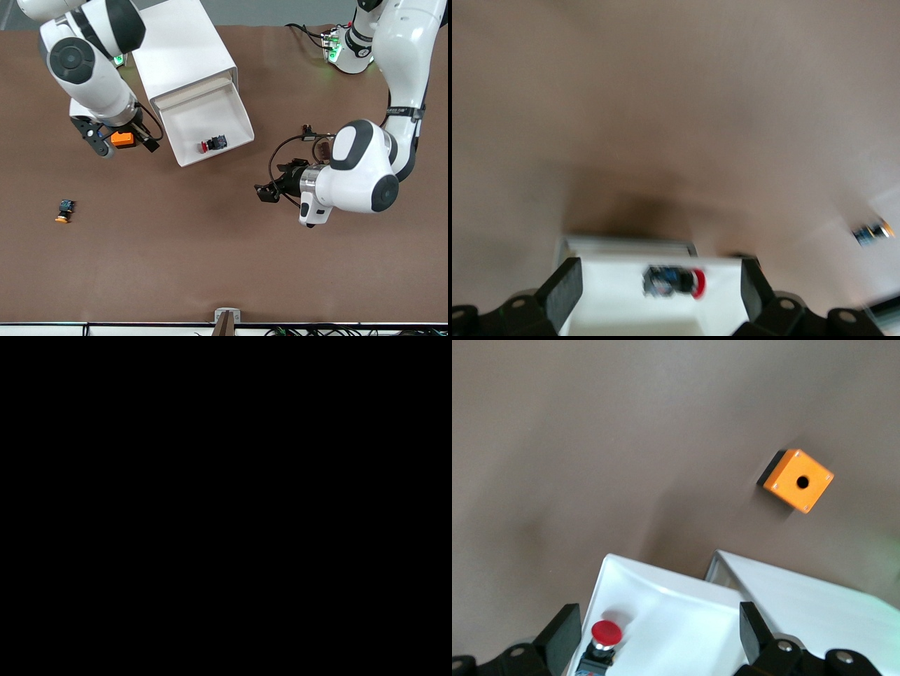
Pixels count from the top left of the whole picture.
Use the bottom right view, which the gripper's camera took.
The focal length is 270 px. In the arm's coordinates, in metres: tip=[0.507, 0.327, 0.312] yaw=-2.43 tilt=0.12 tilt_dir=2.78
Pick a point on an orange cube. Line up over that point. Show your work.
Orange cube: at (797, 480)
Spot straight below the gripper: (658, 504)
Offset right in the picture ≈ 0.222 m
Offset up in the picture ≈ 0.043 m
Picture right, in the arm's axes = (cos(yaw), sin(yaw)) = (cos(-2.43), sin(-2.43)) = (-0.757, -0.653)
Picture up, in the arm's axes = (-sin(yaw), cos(yaw)) = (0.653, -0.757)
Move = offset right × picture right + offset up × picture up = 0.222 × (-0.757, -0.653) + 0.043 × (0.653, -0.757) = (-0.140, -0.178) m
Goal = tip + move = (0.507, 0.327) + (-0.140, -0.178) = (0.367, 0.149) m
Distance to move = √((-0.140)² + (-0.178)²) = 0.226 m
Lined up already (within 0.02 m)? 0.226 ≥ 0.02, so no
